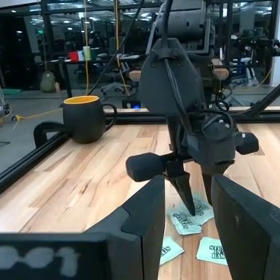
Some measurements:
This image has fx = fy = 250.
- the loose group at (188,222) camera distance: 34.5 centimeters
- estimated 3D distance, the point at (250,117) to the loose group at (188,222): 48.3 centimeters
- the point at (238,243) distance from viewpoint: 7.4 centimeters
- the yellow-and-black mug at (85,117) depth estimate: 63.0 centimeters
